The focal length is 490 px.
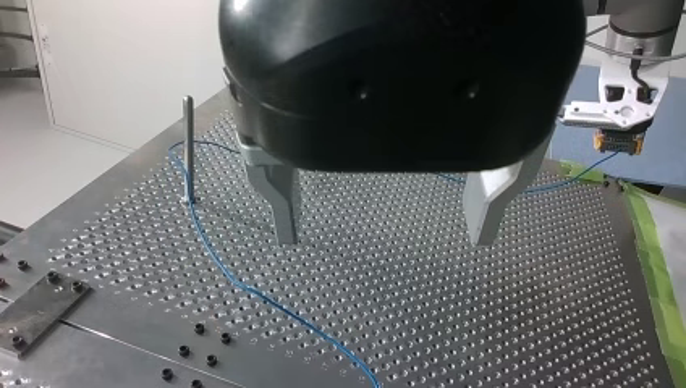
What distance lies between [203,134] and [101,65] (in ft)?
3.733

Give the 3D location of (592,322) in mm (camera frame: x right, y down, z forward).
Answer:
(319, 148, 644)

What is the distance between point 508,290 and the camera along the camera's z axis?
66.2 centimetres

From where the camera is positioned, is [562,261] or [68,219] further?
[562,261]

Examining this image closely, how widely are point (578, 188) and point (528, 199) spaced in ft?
0.462

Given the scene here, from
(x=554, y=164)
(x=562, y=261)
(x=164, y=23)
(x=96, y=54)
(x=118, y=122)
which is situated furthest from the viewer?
(x=118, y=122)

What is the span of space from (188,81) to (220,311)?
1.294 m

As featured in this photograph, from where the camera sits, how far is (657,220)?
35.26 inches

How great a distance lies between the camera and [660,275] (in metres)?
0.757

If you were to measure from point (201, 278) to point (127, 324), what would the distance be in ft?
0.313

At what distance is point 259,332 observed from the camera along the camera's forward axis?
0.530m

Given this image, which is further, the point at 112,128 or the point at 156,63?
the point at 112,128

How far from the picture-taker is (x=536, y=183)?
3.023ft

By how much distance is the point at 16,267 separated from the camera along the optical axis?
0.538 meters

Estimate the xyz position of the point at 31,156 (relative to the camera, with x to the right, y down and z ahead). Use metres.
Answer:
(-1.136, -0.191, 1.766)

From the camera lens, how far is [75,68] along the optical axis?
5.757 ft

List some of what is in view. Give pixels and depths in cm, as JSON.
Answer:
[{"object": "perforated table", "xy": [500, 322], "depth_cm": 61.1}, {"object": "upright post", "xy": [188, 146], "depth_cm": 63.5}]

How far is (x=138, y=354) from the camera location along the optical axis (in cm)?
48.3
